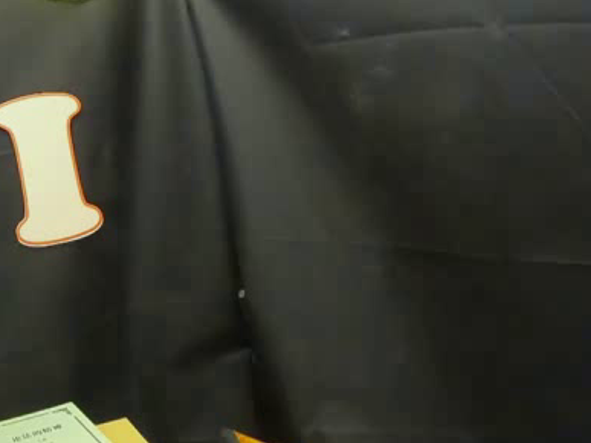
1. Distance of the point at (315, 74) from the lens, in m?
about 0.825 m
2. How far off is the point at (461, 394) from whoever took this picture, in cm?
about 71.7 cm
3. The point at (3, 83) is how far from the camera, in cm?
about 70.0 cm
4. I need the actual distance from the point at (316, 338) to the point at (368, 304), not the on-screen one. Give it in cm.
about 12.2 cm
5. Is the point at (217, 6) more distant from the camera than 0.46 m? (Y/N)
Y
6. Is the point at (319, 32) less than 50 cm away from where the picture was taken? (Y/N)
N
